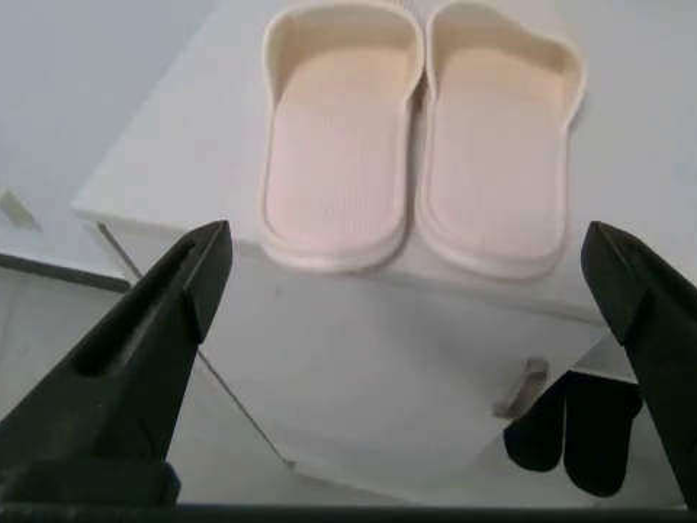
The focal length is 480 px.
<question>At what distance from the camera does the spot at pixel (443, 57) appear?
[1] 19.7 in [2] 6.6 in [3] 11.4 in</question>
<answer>3</answer>
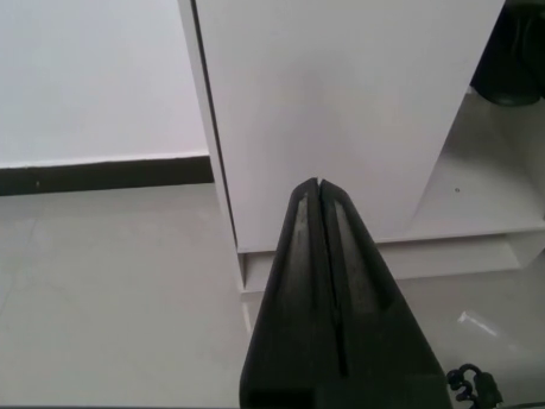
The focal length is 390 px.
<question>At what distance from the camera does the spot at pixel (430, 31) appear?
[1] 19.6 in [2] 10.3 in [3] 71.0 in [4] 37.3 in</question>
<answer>2</answer>
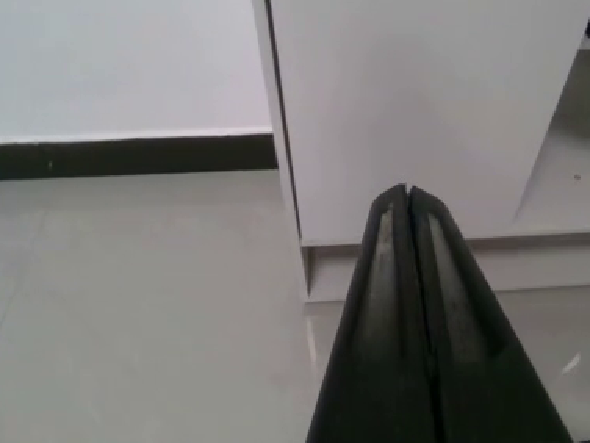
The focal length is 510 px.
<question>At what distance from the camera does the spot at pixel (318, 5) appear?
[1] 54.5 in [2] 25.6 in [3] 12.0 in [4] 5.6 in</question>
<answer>3</answer>
